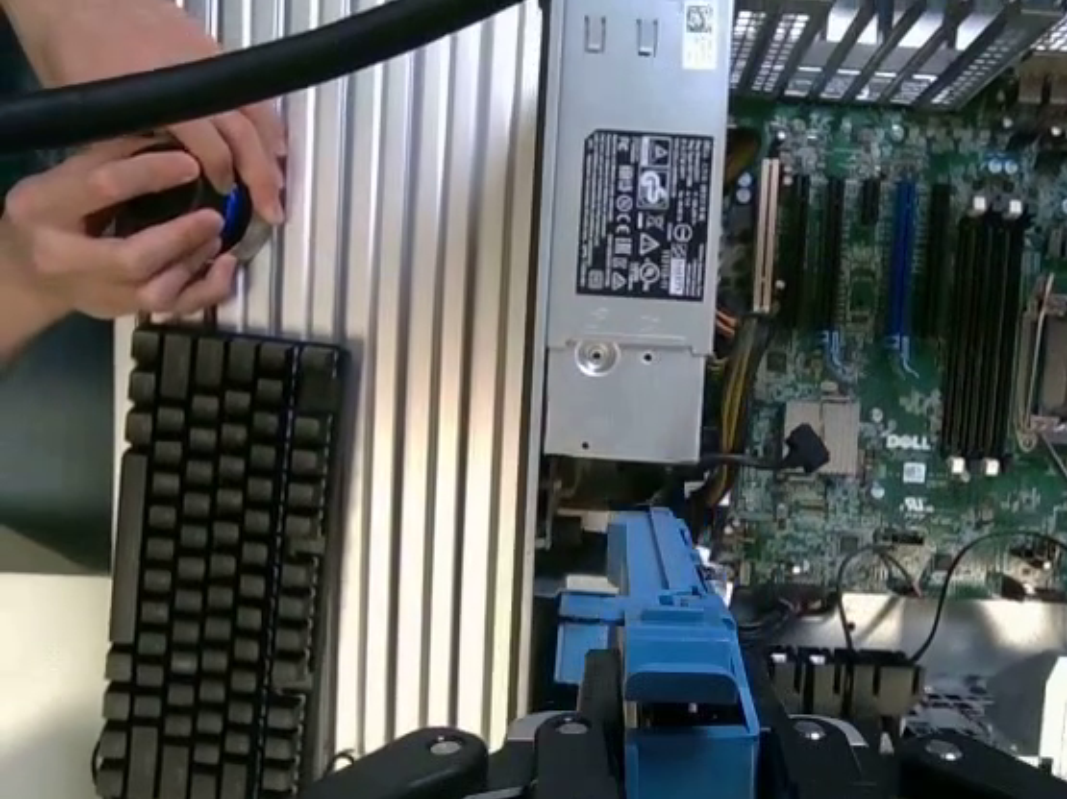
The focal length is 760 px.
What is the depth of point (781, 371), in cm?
45.1
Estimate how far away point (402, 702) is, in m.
0.488
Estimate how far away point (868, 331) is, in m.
0.450
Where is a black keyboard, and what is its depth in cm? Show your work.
Location: (223, 532)
Edge pixels: (112, 609), (317, 628)
Size in pixels = √((317 - 112)² + (628 - 609)²) = 206 px
Physical size ≈ 12.2 cm
Depth = focal length × physical size / size in pixels = 760 × 12.2 / 206 = 45.0 cm
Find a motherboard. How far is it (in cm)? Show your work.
Location: (1002, 346)
Edge pixels: (969, 591), (981, 104)
Size in pixels = √((981 - 969)² + (591 - 104)²) = 487 px
Physical size ≈ 29.1 cm
Depth = focal length × physical size / size in pixels = 760 × 29.1 / 487 = 45.4 cm
